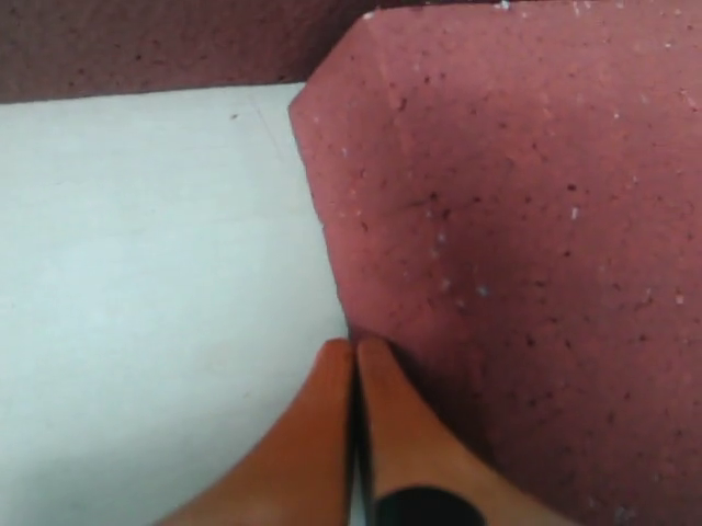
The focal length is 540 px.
Prompt: What depth does the camera see the middle-row brick at?
Response: 0.104 m.

Prompt: How much up-down offset separates the middle-row brick from the TCP's approach line in the tool frame?
Response: 0.035 m up.

Prompt: Does the middle-row brick appear on the left or right relative to the tool tip?
Response: Right.

